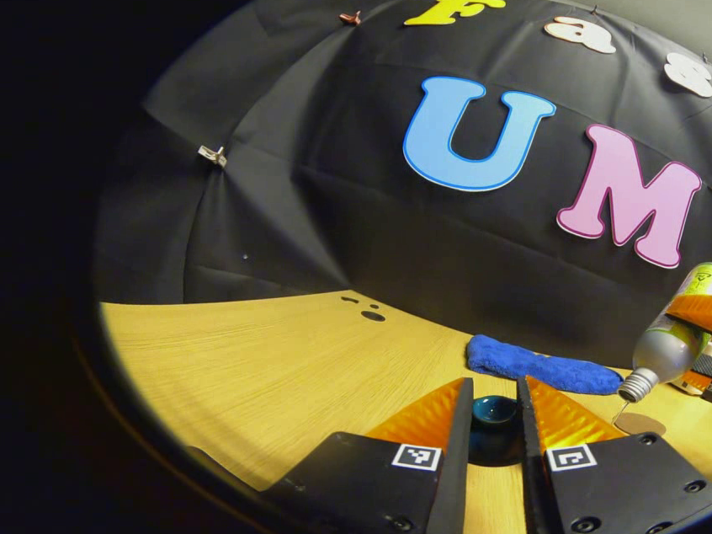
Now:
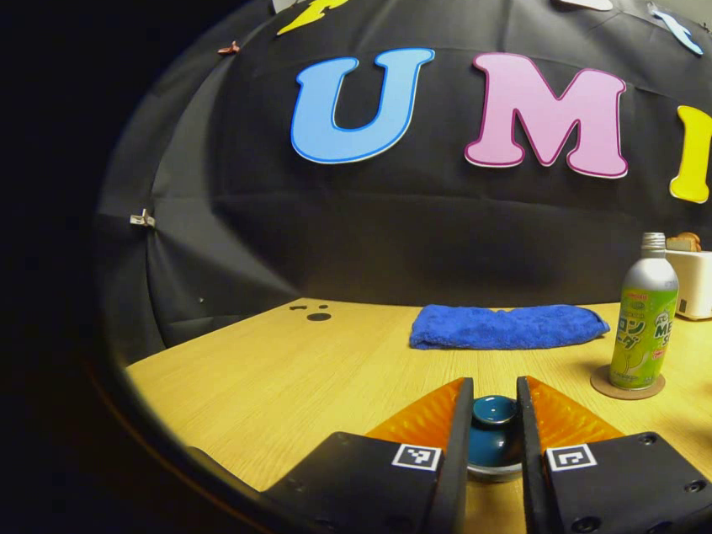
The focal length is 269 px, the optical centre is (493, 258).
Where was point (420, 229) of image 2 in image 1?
[496, 268]
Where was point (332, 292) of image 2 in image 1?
[382, 294]
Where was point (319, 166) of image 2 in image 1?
[422, 181]
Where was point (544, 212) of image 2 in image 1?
[601, 282]
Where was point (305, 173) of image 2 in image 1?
[405, 181]
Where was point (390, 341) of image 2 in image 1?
[447, 358]
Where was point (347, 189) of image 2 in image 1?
[442, 211]
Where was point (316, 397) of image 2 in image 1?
[392, 398]
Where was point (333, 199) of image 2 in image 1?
[426, 215]
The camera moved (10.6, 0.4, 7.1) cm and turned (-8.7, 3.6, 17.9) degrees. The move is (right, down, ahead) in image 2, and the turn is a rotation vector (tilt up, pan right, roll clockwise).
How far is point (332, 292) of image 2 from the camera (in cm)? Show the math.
Match in image 1: (382, 294)
Lens distortion: too large to triangulate
Depth ≈ 52.7 cm
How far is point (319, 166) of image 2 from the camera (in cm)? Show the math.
Match in image 1: (422, 181)
Lens distortion: too large to triangulate
Depth ≈ 44.7 cm
